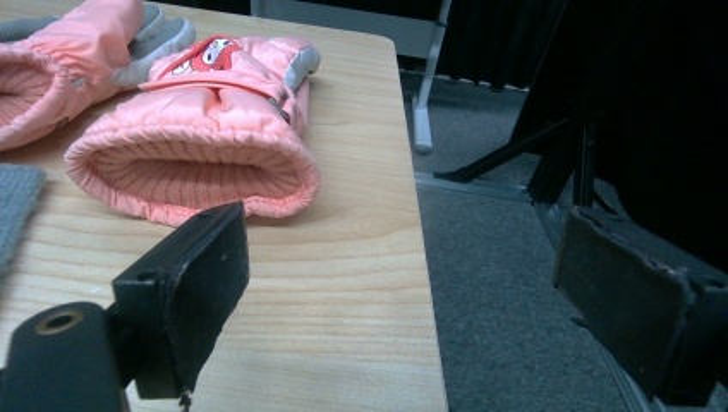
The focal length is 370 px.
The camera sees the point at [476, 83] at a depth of 198 centimeters.
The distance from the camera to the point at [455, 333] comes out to 85 centimeters.
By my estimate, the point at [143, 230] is 16 centimeters from the camera.
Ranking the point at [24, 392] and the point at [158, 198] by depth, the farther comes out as the point at [158, 198].
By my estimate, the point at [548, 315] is 92 centimeters from the camera.
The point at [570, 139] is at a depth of 113 centimeters.
